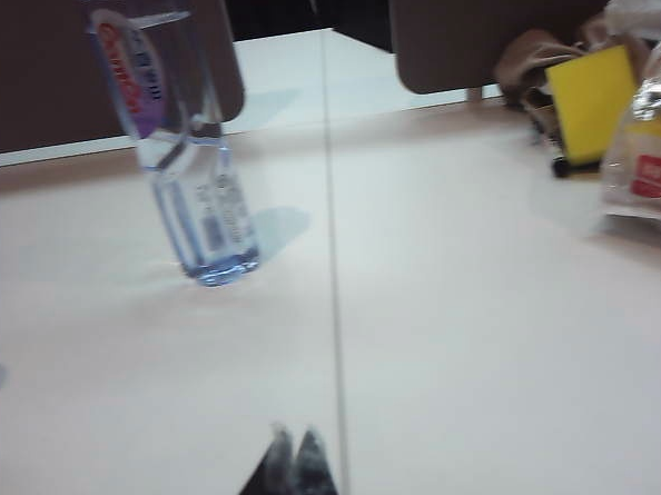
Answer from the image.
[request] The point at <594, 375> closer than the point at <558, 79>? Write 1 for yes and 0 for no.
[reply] 1
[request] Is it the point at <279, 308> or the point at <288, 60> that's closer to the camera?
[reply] the point at <279, 308>
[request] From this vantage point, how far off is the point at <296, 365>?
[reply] 12.0 inches
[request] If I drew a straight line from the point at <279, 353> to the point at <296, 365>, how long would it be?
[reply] 0.7 inches
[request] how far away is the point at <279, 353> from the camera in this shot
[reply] 12.5 inches
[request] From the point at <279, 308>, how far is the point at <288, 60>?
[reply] 30.9 inches
